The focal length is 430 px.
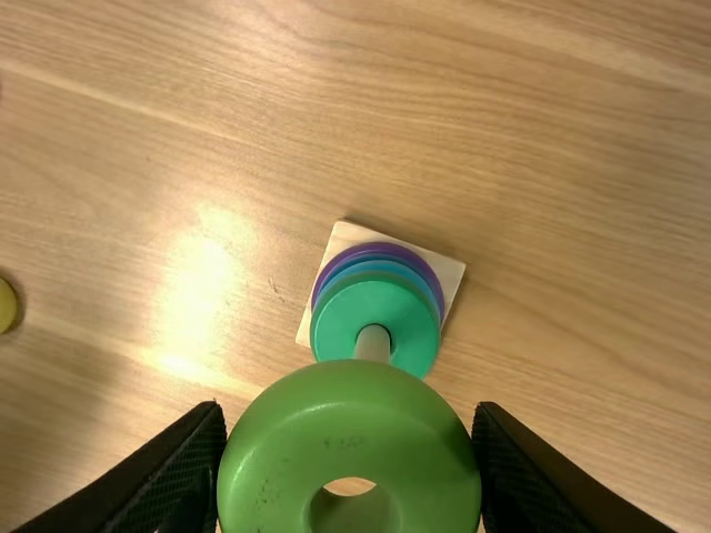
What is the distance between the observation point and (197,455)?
7.9 cm

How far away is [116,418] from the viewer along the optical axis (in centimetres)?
31.4

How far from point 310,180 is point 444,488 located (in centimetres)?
22.7

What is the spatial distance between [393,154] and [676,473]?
0.941 ft

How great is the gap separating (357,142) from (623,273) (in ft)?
0.623

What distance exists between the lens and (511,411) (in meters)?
0.292

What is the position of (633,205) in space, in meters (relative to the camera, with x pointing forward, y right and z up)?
(0.267, 0.178, 0.039)

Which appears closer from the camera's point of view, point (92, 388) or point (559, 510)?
point (559, 510)

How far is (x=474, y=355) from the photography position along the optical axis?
0.288 m

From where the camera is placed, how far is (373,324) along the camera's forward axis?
0.618 ft

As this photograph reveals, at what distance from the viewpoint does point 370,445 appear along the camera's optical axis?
0.256ft

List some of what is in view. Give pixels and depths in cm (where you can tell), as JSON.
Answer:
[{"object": "light green ring", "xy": [344, 439]}, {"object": "peg", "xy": [373, 345], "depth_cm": 16.4}]

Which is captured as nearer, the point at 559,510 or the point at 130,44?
the point at 559,510

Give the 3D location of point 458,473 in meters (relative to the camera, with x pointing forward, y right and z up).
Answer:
(0.079, 0.020, -0.038)

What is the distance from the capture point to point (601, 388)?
28.5 cm

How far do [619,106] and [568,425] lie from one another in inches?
8.22

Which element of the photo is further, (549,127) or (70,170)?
(70,170)

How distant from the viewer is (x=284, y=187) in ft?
0.924
